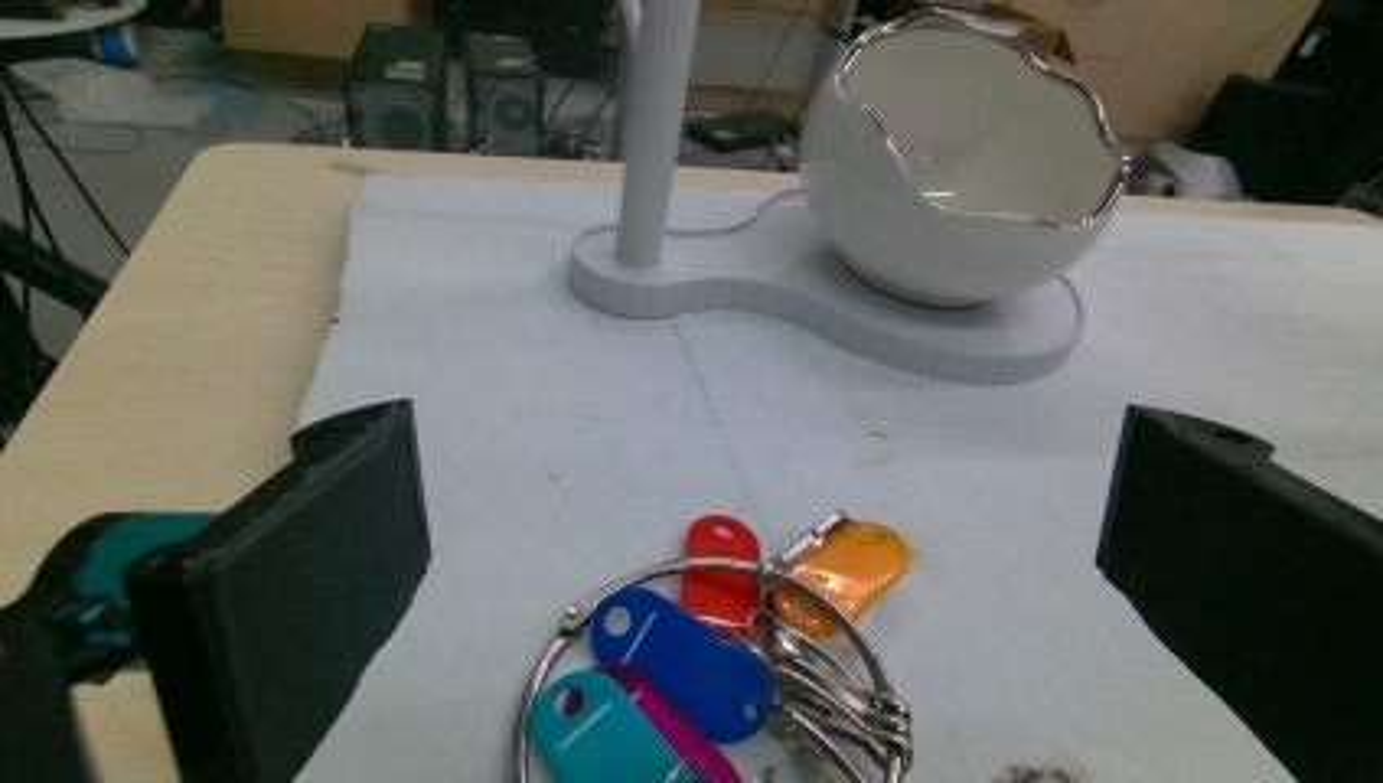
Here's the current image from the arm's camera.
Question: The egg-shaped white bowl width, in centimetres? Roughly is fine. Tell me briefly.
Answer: Best guess: 13 centimeters.

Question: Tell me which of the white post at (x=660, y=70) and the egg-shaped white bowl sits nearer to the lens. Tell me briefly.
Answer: Should be the white post.

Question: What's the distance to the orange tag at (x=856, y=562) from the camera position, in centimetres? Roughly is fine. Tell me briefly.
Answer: Maybe 20 centimeters.

